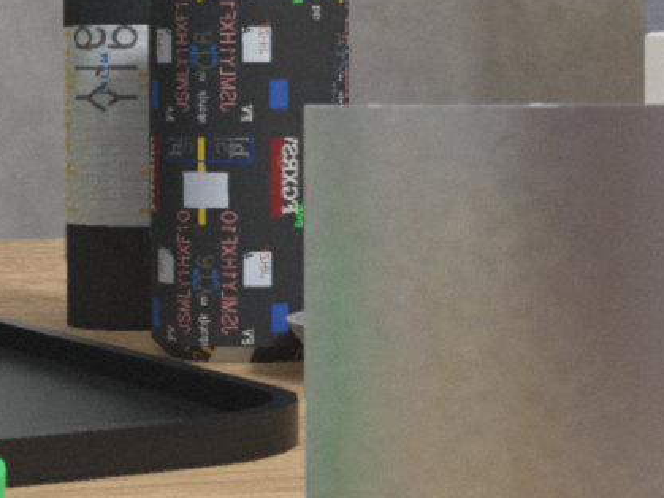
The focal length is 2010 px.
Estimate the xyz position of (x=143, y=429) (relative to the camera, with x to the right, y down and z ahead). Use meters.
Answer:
(-0.044, 0.042, 0.468)

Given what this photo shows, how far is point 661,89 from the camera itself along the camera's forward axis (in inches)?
36.07

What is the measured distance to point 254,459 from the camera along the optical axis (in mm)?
486

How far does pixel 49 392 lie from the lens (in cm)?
58.0

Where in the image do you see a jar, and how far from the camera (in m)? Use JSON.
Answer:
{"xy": [236, 135], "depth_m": 0.655}

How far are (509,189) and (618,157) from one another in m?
0.013

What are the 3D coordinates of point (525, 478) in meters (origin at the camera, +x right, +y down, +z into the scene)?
(0.022, 0.027, 0.233)

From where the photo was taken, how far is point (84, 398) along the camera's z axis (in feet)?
1.863

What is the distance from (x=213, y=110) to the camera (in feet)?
2.151

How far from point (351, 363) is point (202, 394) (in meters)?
0.310

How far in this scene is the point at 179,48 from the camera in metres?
0.660

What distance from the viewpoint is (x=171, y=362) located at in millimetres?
582

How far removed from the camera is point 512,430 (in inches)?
9.19

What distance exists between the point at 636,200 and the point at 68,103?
56.0 cm
